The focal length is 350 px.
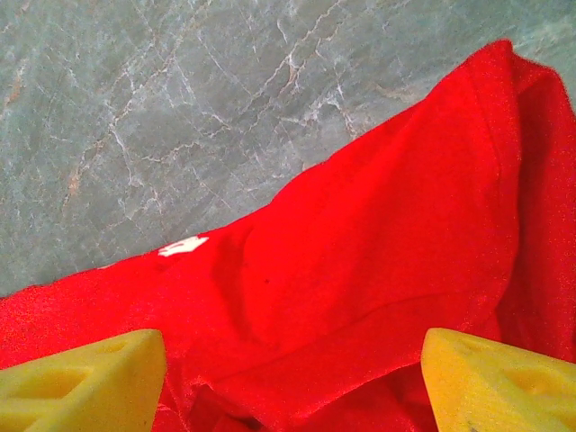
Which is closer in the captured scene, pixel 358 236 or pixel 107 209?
pixel 358 236

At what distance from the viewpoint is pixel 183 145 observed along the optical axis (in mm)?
219

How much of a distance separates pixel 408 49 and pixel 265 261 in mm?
119

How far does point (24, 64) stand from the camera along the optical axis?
10.87 inches

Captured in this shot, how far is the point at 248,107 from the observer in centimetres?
19.6

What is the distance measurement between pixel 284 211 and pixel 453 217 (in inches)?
3.02

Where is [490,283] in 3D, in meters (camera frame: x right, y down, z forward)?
(0.074, 0.026, 0.130)

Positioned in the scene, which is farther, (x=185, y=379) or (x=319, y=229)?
(x=185, y=379)

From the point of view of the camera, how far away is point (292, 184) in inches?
7.00

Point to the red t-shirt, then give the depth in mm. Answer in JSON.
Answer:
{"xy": [377, 253], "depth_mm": 143}

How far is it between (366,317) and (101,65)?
23.8 centimetres

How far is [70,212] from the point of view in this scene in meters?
0.273

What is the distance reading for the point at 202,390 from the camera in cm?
20.0

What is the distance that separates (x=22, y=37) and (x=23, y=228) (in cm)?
15.5

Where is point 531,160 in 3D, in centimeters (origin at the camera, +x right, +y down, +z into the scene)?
(8.6, -1.9, 12.5)

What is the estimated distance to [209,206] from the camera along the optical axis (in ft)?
0.707

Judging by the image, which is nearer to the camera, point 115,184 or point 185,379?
point 185,379

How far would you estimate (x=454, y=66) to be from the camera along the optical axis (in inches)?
5.98
